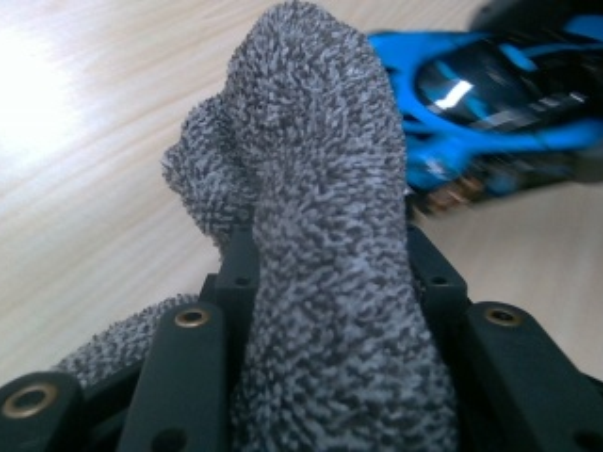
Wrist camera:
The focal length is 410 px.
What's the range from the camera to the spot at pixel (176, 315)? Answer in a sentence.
Seen from the camera, the spot at pixel (176, 315) lies at a depth of 72 mm.
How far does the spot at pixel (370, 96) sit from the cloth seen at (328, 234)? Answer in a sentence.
The cloth seen at (328, 234) and the spot at pixel (370, 96) are 34 mm apart.
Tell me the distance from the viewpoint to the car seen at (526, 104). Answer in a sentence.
The car seen at (526, 104) lies at roughly 132 mm from the camera.
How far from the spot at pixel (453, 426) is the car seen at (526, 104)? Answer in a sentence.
Taking depth into account, the car seen at (526, 104) and the spot at pixel (453, 426) are 110 mm apart.
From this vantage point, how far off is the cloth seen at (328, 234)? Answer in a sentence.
The scene depth at the cloth seen at (328, 234) is 70 mm.
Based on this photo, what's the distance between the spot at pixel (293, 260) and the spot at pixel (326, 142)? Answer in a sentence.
From the spot at pixel (293, 260) to the spot at pixel (326, 142) it is 26 mm.
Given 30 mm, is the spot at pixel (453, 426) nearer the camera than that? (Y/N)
N
